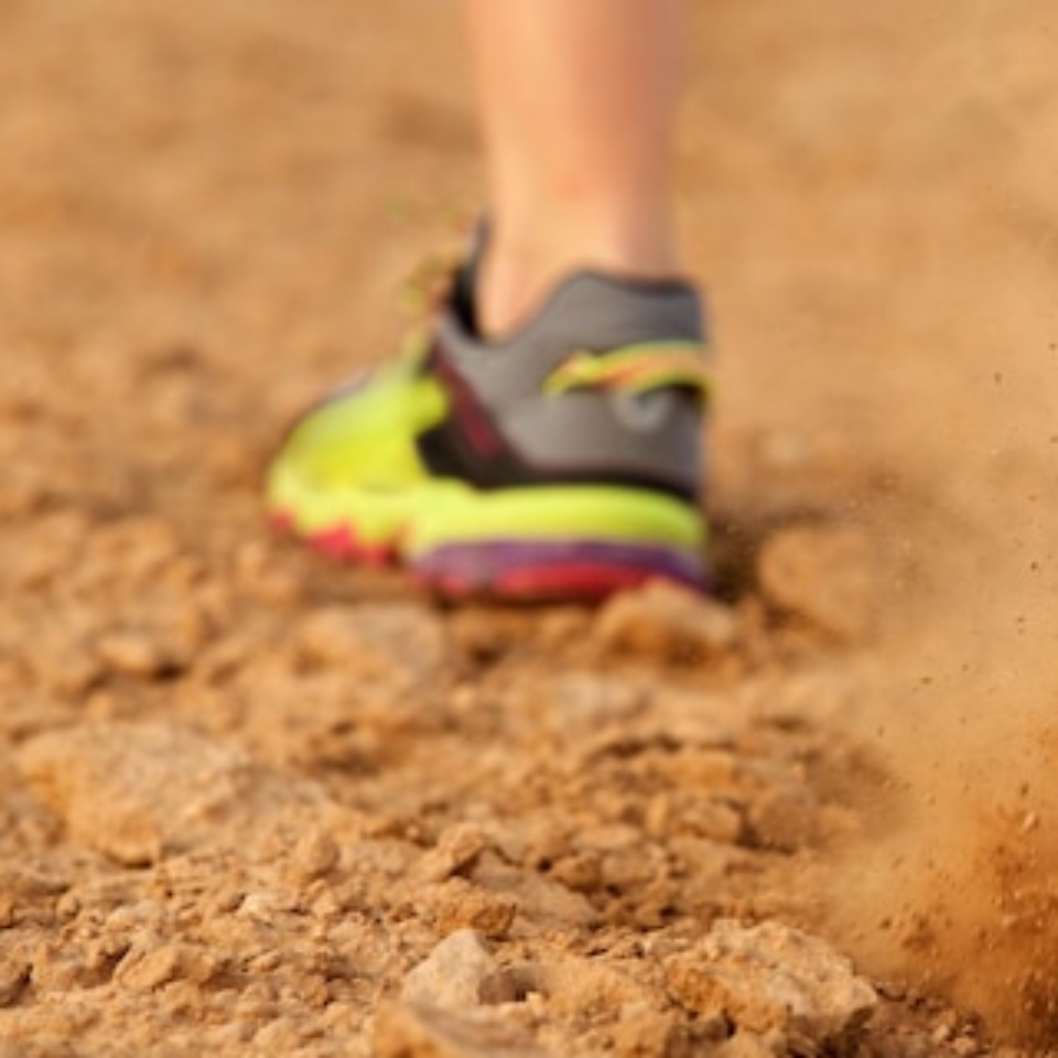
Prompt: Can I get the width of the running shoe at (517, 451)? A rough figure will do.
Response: 113 mm.

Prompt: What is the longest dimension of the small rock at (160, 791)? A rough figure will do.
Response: 82 mm.

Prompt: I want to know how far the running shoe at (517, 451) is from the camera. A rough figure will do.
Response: 1191 mm.

